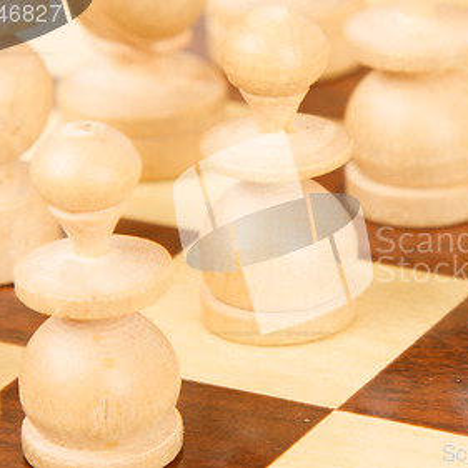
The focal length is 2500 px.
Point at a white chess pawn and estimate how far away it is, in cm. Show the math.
Pixel: (278, 187)
Endpoints: (275, 7), (282, 343)
Span in the image = √((282 - 275)² + (343 - 7)²) = 336 px
Physical span ≈ 4.6 cm
Depth = focal length · physical span / span in the image = 2500 · 4.6 / 336 = 34.2 cm
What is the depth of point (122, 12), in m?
0.389
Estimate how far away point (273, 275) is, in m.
0.345
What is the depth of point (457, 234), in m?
0.381
